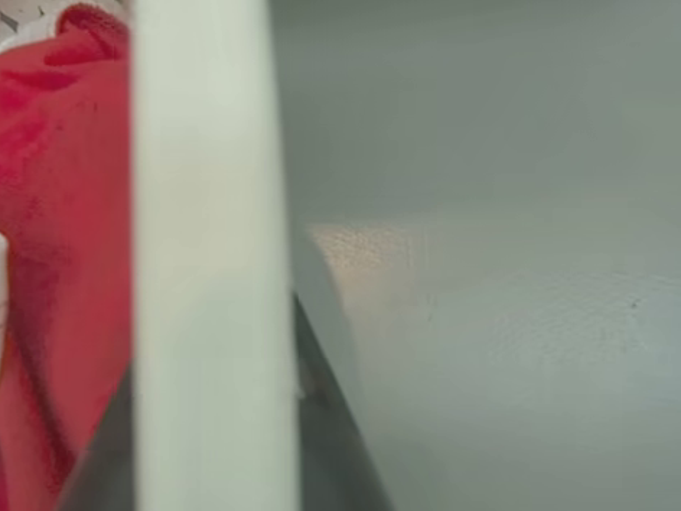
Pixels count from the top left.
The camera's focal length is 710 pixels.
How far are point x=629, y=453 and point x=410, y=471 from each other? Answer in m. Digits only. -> 0.056
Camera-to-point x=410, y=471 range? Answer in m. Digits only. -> 0.193
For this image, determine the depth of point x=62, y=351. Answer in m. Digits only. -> 0.119
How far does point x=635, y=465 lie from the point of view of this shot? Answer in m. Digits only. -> 0.190
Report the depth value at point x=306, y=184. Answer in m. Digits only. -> 0.205
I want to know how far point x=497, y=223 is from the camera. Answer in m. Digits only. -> 0.202
